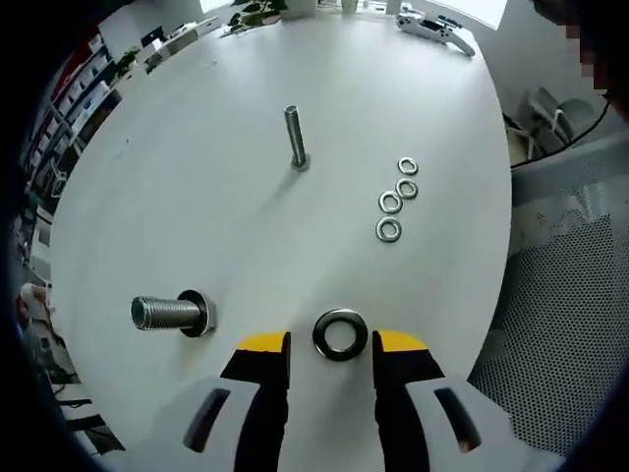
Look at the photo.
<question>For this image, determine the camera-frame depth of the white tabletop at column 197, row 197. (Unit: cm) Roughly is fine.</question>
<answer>Somewhere near 17 centimeters.</answer>
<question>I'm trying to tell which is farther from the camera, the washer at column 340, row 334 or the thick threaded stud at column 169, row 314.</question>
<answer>My answer is the washer.</answer>
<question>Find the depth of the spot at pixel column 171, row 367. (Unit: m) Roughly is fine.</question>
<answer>About 0.12 meters from the camera.</answer>
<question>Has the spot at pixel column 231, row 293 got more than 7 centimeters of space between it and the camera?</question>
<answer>Yep.</answer>
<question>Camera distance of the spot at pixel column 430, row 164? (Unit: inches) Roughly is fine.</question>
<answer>The camera is 7 inches from the spot at pixel column 430, row 164.</answer>
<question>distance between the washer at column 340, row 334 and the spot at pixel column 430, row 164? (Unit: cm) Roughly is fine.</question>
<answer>Straight line: 17 centimeters.</answer>
